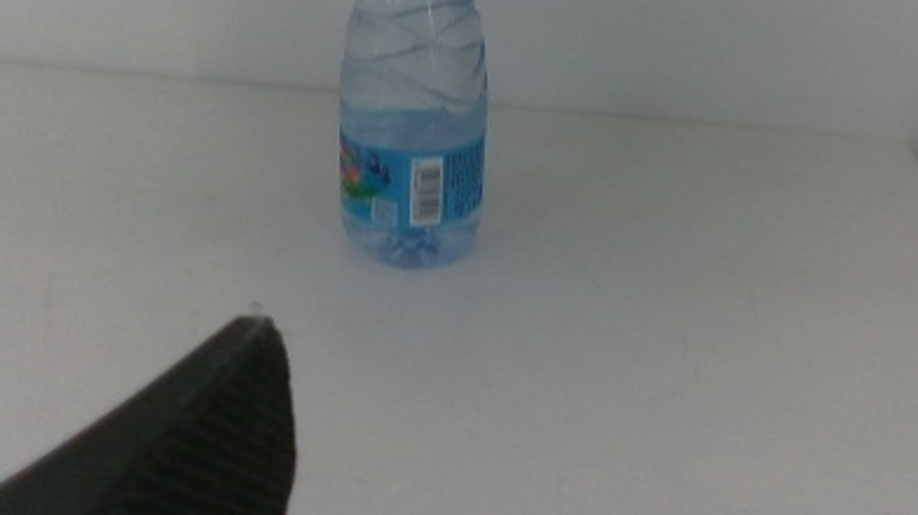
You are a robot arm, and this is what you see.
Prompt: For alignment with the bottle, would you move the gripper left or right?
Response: Left.

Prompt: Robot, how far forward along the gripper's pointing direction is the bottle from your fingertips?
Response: 12.7in.

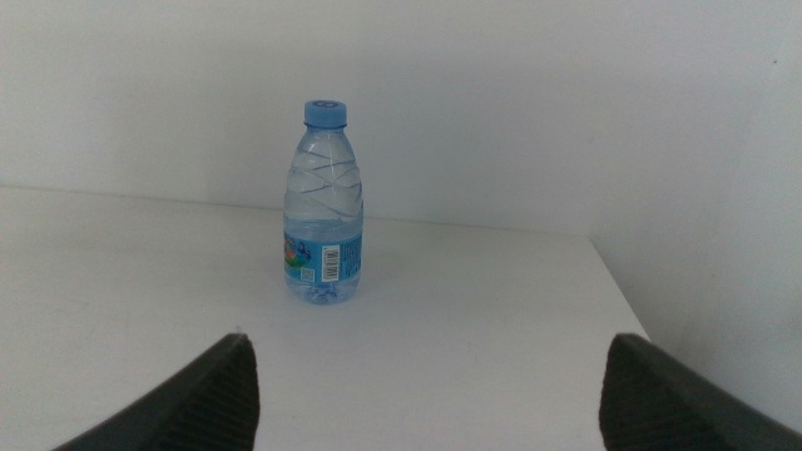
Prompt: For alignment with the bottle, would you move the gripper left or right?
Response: Left.

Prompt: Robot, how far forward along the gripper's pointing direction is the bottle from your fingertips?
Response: 12.6in.

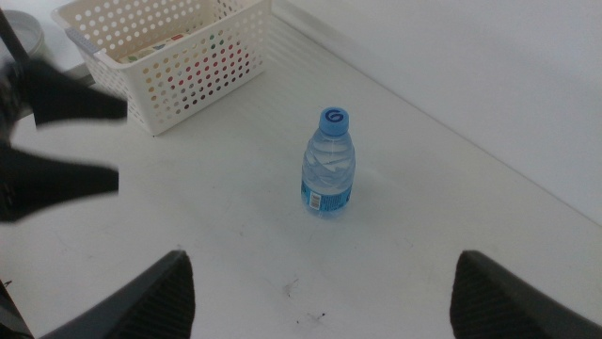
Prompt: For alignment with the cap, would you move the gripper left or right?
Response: Right.

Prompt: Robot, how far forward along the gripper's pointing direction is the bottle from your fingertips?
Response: 13.9in.

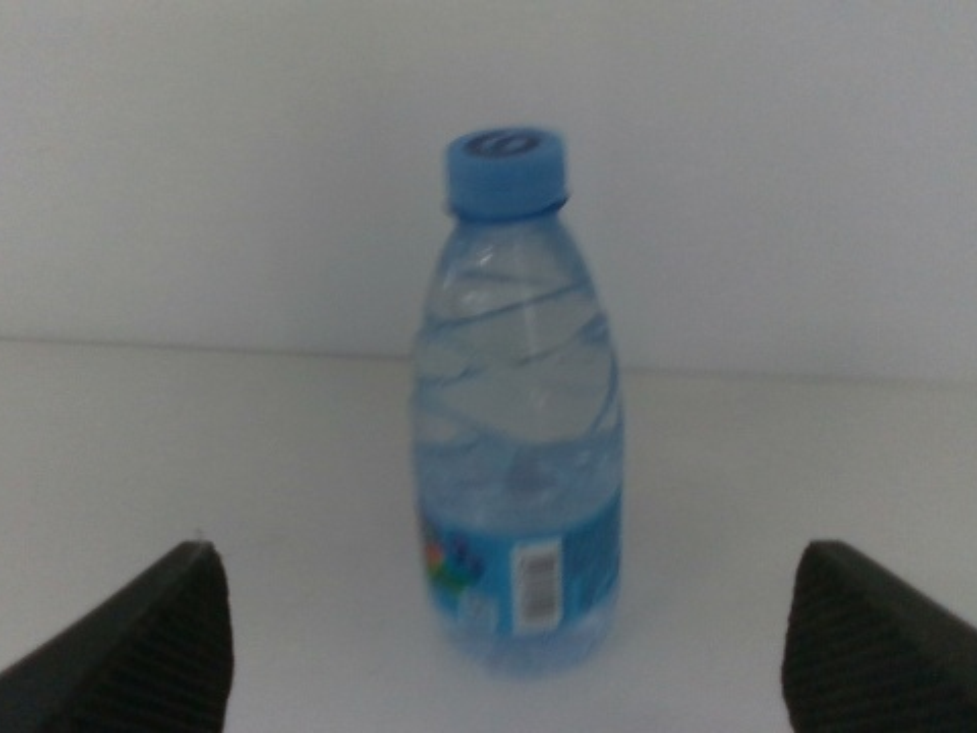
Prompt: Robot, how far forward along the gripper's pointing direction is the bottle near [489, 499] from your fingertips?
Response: 5.4in.

